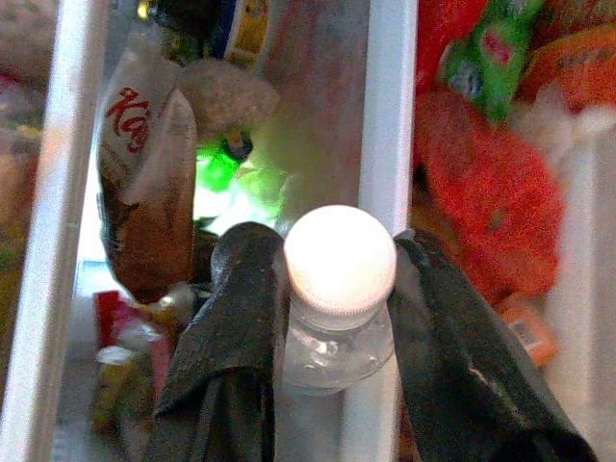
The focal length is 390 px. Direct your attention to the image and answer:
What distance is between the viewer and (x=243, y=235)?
89 millimetres

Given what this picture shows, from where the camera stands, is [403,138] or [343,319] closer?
[343,319]

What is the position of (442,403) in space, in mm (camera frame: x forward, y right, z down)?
(65, 22, 29)

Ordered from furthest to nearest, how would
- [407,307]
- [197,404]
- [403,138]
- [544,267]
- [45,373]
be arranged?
1. [544,267]
2. [403,138]
3. [45,373]
4. [407,307]
5. [197,404]

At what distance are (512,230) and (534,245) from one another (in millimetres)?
23

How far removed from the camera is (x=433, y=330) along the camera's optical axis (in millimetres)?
67

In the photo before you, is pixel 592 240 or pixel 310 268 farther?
pixel 592 240

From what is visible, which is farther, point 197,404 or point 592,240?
point 592,240

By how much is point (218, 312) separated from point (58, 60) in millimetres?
137

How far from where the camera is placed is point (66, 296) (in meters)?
0.14

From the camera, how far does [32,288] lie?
12.5 cm

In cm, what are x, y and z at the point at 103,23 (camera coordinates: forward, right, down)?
(15.7, -8.3, -8.2)

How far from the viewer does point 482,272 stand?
12.91 inches

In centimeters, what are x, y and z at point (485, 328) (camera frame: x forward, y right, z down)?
(6.4, 2.9, 1.6)

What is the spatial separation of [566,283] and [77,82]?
14.71 inches

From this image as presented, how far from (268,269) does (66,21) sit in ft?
0.46

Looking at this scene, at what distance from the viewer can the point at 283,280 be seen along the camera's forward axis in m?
0.08

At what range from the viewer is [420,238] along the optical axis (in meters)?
0.09

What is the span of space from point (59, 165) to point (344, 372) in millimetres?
120

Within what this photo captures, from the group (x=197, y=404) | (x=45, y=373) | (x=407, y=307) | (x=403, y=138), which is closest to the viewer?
(x=197, y=404)

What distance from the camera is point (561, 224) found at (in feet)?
1.06

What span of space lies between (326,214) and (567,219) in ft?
1.02

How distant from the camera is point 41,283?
0.414 feet
